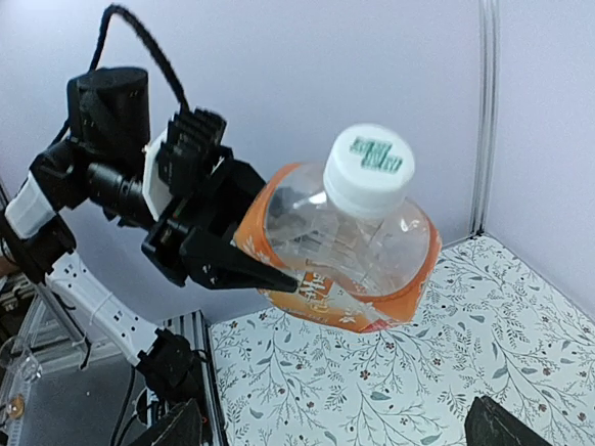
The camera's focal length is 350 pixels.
Q: Would the fingertips stop short of the white cap at x=371, y=166 with the gripper advancing 3.3 centimeters?
A: Yes.
Q: The bottle left of the jaws?
A: No.
Q: Relative to the gripper, is the white cap at x=371, y=166 positioned on the left or the right in this image?
A: Right.
Q: Considering only the image's vertical axis, to reach the white cap at x=371, y=166, which way does the bottle need to move?
A: Up.
